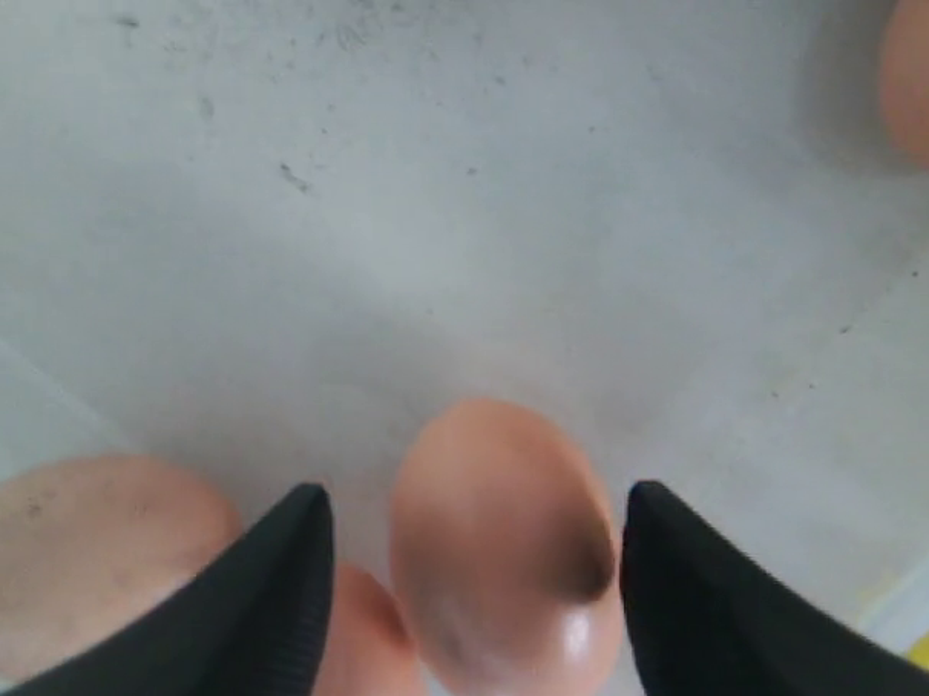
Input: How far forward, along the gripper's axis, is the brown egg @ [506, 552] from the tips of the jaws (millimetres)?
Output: 8 millimetres
